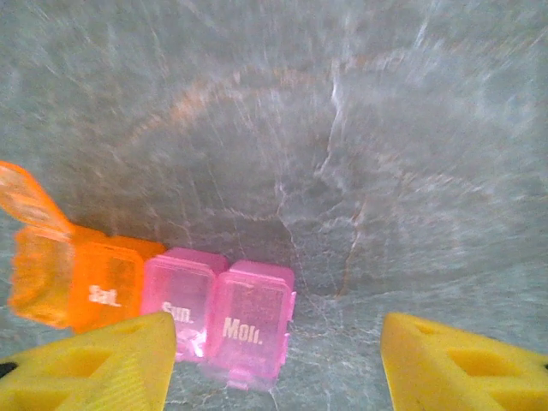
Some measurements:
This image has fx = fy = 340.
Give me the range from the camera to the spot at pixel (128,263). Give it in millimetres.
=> 128 mm
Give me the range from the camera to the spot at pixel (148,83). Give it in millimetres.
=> 141 mm
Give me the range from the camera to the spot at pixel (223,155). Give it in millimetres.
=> 141 mm
